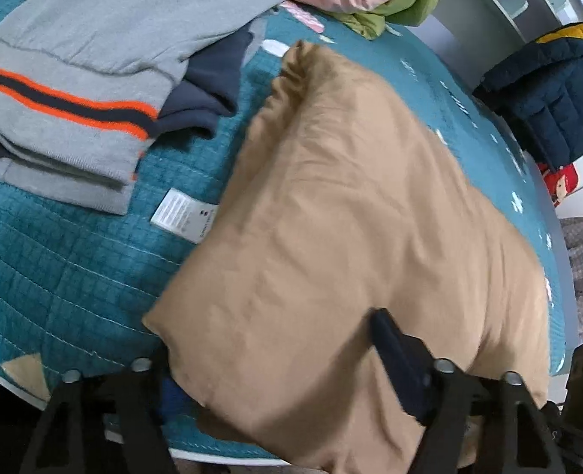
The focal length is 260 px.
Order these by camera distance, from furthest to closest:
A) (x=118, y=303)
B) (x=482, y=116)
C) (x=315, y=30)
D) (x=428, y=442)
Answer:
(x=482, y=116), (x=315, y=30), (x=118, y=303), (x=428, y=442)

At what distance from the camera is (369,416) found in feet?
0.298

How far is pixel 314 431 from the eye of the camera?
8.0 cm

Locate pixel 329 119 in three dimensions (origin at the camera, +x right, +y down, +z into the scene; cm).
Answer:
(1.9, -5.9, 12.3)

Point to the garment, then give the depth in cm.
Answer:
(336, 226), 10.5 cm

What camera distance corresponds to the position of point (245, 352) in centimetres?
8.0

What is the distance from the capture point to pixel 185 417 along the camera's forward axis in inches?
3.75

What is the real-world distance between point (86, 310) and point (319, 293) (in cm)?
10.5

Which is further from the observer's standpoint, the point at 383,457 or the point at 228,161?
the point at 228,161

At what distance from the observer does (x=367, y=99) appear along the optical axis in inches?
5.53

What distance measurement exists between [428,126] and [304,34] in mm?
235

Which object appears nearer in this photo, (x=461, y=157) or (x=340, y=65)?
(x=340, y=65)

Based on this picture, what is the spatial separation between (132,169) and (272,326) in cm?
8.6

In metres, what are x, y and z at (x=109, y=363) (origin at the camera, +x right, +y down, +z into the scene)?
(-0.081, 0.055, 0.086)

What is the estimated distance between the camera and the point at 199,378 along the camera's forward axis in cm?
7.4

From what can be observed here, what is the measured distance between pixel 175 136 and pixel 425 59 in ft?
2.716

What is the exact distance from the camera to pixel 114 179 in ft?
0.312

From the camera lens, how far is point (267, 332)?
84 mm
